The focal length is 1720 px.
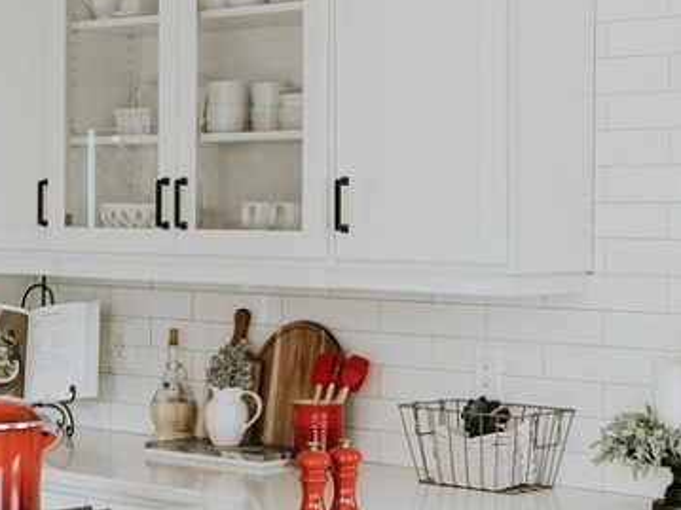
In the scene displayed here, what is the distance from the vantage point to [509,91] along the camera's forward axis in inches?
133

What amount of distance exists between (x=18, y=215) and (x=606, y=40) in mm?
1569

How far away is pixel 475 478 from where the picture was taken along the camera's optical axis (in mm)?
3599

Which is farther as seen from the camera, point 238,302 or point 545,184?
point 238,302

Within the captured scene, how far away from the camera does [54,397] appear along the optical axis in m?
4.36

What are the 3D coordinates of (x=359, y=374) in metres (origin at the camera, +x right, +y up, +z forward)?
(0.04, -0.27, 3.92)

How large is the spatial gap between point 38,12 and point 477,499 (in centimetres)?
166

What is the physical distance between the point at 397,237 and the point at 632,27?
65cm

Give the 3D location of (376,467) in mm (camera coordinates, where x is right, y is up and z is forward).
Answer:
(81, -481, 3919)

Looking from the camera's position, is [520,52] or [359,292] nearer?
[520,52]

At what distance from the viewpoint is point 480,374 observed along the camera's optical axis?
12.4 feet

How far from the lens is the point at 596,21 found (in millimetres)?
3603

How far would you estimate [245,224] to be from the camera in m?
3.75

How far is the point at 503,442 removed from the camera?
11.7 feet

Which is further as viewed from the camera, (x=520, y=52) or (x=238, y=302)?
(x=238, y=302)

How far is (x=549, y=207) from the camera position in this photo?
3473 mm

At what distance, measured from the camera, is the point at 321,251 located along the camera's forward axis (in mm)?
3604

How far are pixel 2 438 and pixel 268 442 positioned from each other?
1484 mm

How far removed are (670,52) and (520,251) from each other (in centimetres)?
53

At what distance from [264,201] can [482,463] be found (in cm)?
72

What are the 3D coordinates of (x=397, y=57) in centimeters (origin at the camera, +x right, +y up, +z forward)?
(11, 40, 351)
